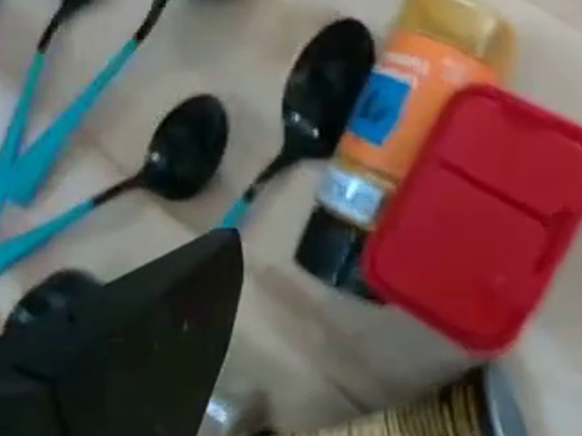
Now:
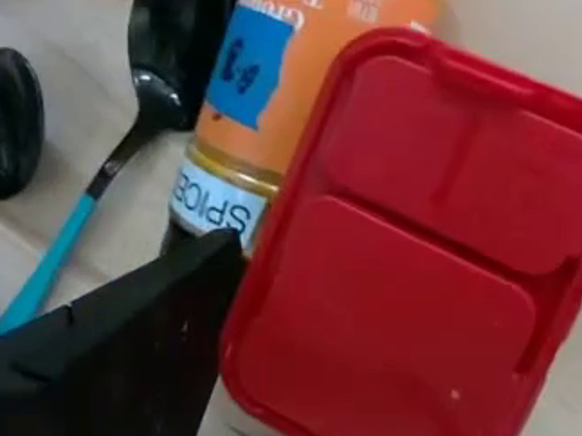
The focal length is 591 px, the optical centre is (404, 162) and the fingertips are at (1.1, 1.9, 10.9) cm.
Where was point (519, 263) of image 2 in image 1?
[537, 208]
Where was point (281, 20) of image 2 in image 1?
[403, 82]
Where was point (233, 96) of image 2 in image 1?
[368, 126]
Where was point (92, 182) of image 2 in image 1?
[247, 190]
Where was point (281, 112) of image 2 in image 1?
[399, 136]
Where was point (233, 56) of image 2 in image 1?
[368, 104]
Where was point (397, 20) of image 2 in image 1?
[480, 81]
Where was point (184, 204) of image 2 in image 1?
[328, 196]
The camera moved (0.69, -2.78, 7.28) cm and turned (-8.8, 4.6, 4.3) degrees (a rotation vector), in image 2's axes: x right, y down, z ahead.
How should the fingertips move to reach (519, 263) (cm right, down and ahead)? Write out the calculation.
Same point in image 1: (537, 208)
Lens distortion: small
Corrected for the turn = (537, 208) rotated by (8.8, -4.6, -4.3) degrees = (488, 109)
Parallax in y = 109 - 263 = -154 px
Pixels from centre = 109 - 162 = -53 px
Depth = (focal length · move down - pixels from centre · move ahead) / parallax = (591 · (-2.78) - (-53) · 7.28) / (-154) = (-1642.98 - (-385.84)) / (-154) = -1257.14 / (-154) = 8.2 cm
Right of the camera = (x - centre x) · depth / focal length = (519 - 404) · 8.2 / 591 = 1.6 cm
Down from the camera = (y - centre y) · depth / focal length = (263 - 162) · 8.2 / 591 = 1.4 cm
From the fingertips = (right, down, depth) - fingertips = (1.6, 1.4, 8.2) - (1.1, 1.9, 10.9) = (0.5, -0.5, -2.7) cm
Between the fingers? maybe
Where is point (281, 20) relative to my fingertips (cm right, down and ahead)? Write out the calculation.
Same point in image 1: (403, 82)
Lens distortion: small
Corrected for the turn = (403, 82) rotated by (8.8, -4.6, -4.3) degrees = (345, -11)
Parallax in x = 345 - 281 = 64 px
Pixels from centre = 345 - 404 = -59 px
Depth = (focal length · move right - pixels from centre · move ahead) / parallax = (591 · 0.69 - (-59) · 7.28) / 64 = (407.79 - (-429.52)) / 64 = 837.31 / 64 = 13.1 cm
Right of the camera = (x - centre x) · depth / focal length = (281 - 404) · 13.1 / 591 = -2.7 cm
Down from the camera = (y - centre y) · depth / focal length = (20 - 162) · 13.1 / 591 = -3.1 cm
From the fingertips = (right, down, depth) - fingertips = (-2.7, -3.1, 13.1) - (1.1, 1.9, 10.9) = (-3.8, -5.0, 2.2) cm
Between the fingers? no
